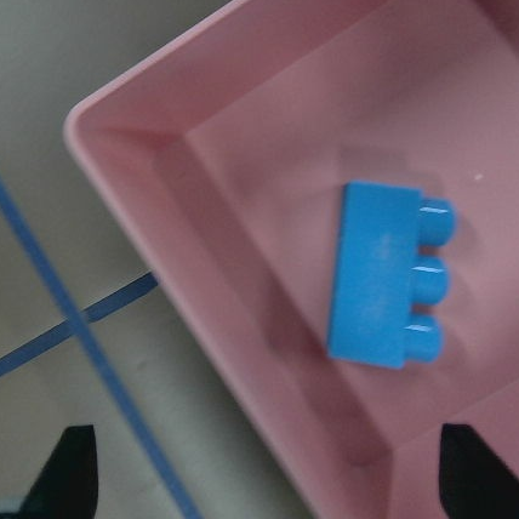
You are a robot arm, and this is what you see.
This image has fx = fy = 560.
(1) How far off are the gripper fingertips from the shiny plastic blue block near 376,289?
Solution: 15.1 cm.
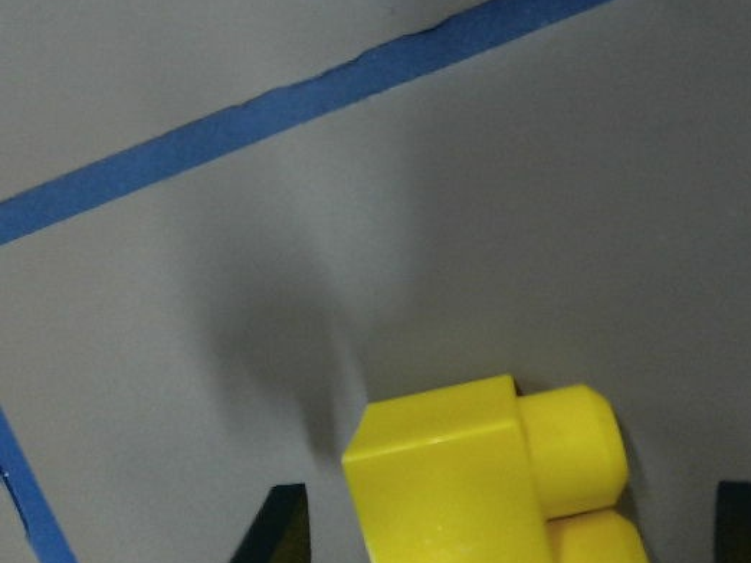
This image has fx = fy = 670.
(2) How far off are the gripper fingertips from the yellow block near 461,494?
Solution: 2.8 cm.
